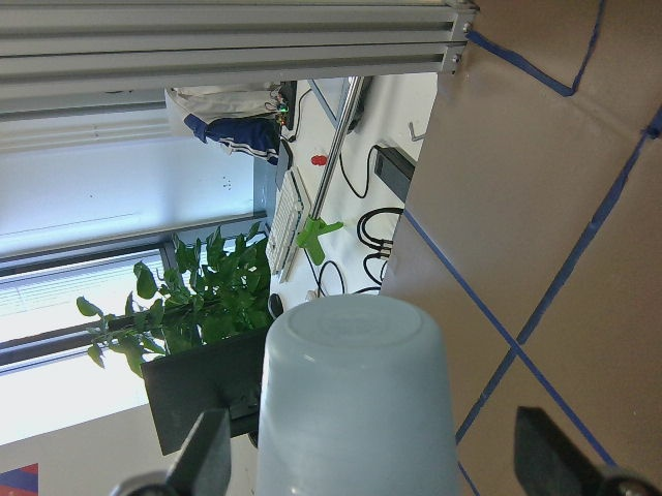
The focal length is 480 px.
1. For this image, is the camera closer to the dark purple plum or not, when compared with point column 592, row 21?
Not in the image
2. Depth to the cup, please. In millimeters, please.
136 millimeters
